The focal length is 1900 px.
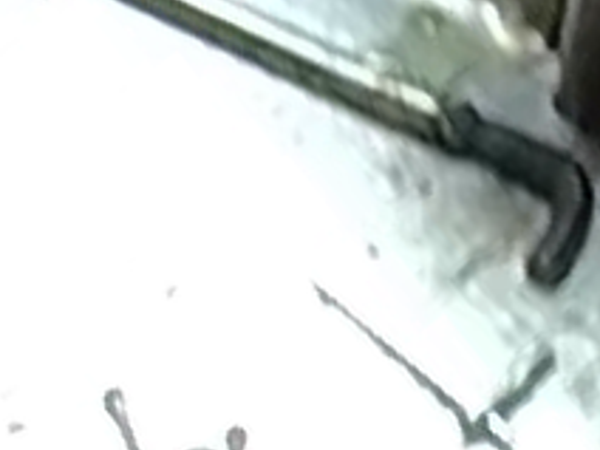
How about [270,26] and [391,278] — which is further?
[270,26]

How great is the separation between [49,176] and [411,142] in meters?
0.161

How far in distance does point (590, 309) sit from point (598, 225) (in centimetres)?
4.2

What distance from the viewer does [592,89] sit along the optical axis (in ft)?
2.746

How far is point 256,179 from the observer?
0.834 metres

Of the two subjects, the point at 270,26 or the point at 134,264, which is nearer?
the point at 134,264

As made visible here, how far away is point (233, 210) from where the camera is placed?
0.824m

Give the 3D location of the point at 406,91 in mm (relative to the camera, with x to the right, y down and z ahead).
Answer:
(47, -59, 852)

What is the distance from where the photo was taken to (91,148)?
2.768 ft

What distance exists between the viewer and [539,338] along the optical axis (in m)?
0.780

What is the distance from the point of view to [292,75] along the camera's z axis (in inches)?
34.05

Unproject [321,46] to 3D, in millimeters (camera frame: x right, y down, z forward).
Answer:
(10, -82, 873)

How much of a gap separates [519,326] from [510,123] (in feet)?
0.358

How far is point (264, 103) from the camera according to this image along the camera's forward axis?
85.8 centimetres

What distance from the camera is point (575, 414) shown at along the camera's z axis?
2.487 feet

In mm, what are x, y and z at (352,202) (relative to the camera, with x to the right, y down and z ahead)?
(23, -10, 825)

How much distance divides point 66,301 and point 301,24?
0.187 meters

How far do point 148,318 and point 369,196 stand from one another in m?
0.113

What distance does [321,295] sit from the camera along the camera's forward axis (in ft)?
2.600

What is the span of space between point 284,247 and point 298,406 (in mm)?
79
